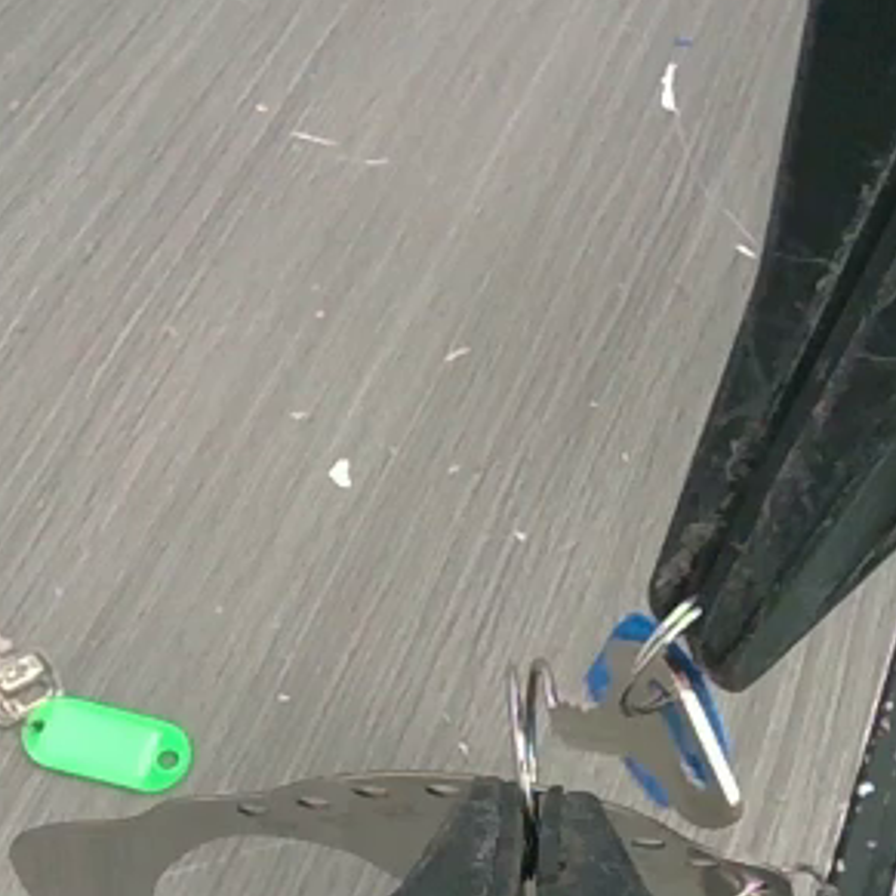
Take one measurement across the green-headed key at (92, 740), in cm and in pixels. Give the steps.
True size ≈ 5.0 cm
Opposite edges: (26, 723), (190, 767)
Size in pixels = sqrt((190 - 26)^2 + (767 - 723)^2) = 170 px
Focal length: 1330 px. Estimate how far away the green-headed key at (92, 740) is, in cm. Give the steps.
Distance = focal length * true size / size in pixels = 1330 * 5.0 / 170 = 39.1 cm
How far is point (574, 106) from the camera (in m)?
0.536
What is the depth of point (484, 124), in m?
0.524
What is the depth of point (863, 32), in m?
0.109
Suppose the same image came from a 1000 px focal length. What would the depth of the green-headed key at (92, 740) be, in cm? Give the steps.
Distance = focal length * true size / size in pixels = 1000 * 5.0 / 170 = 29.4 cm
